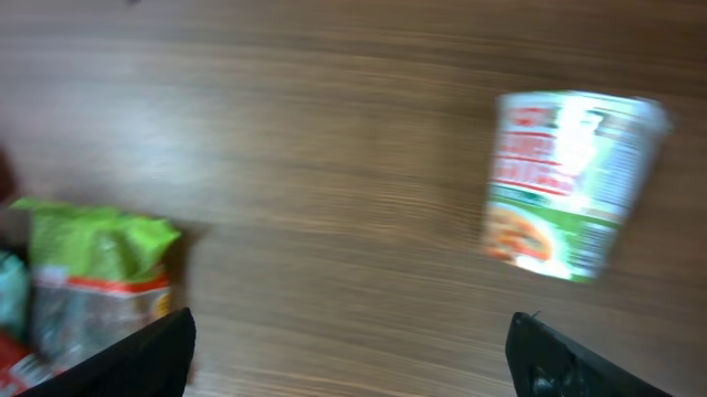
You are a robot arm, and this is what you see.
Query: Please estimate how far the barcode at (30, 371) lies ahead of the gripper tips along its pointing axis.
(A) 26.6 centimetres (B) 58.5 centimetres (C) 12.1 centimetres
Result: C
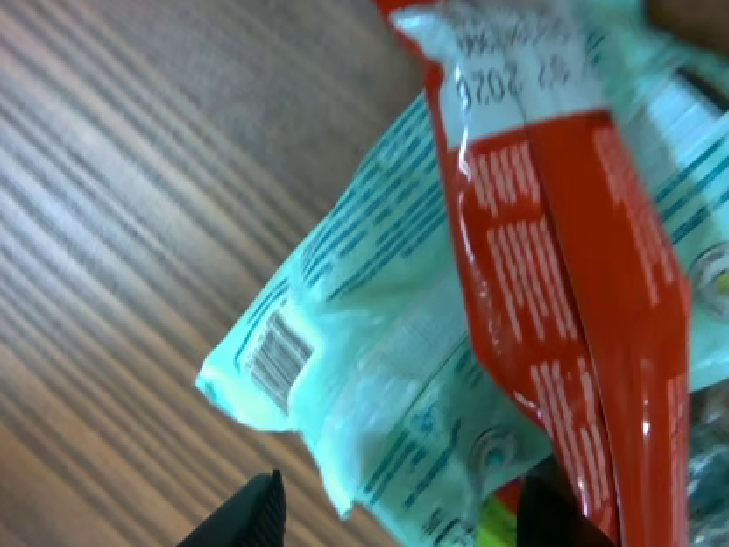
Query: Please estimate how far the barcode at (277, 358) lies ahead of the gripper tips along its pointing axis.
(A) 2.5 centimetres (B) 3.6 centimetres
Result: A
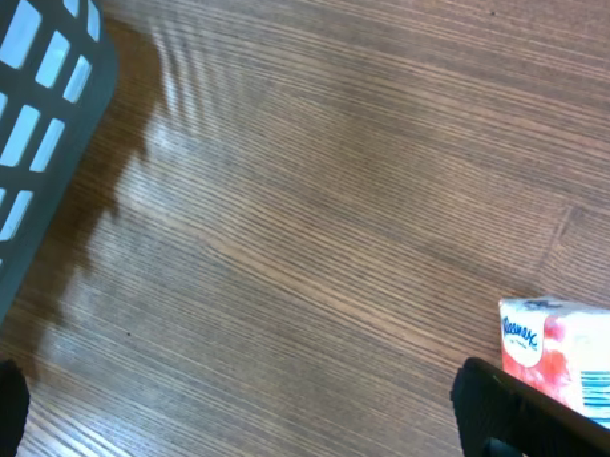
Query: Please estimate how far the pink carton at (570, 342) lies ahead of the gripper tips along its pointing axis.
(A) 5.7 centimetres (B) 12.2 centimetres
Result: A
